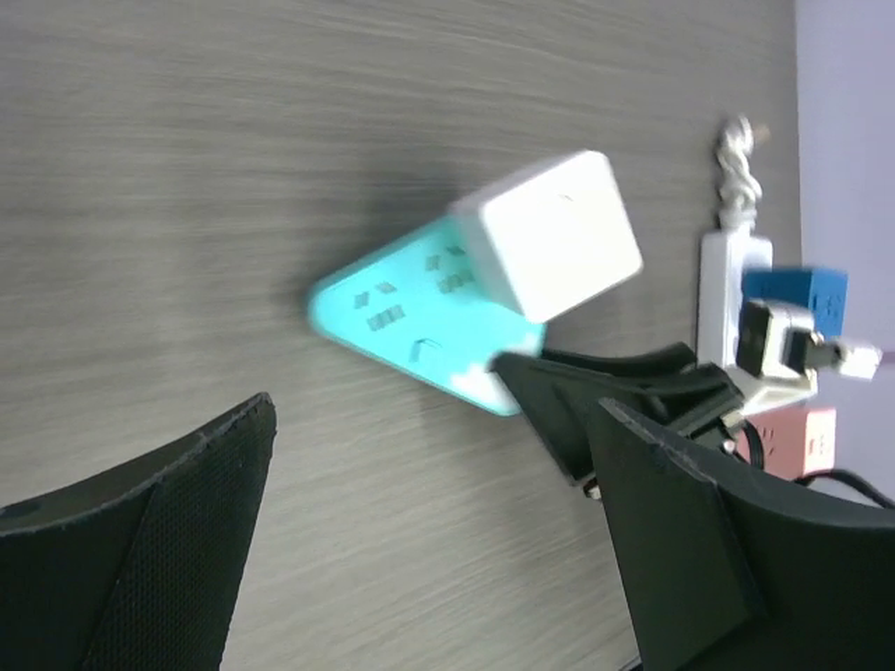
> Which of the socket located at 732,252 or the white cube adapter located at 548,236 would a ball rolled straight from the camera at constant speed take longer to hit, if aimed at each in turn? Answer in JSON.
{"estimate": "the socket"}
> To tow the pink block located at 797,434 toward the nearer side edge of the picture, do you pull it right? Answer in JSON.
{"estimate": "yes"}
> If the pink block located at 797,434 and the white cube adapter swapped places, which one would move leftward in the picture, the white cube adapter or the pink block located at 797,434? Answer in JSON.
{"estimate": "the pink block"}
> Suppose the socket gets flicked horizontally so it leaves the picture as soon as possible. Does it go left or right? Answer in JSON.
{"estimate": "right"}
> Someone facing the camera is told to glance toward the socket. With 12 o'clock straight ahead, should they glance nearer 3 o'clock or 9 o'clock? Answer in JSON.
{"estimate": "9 o'clock"}
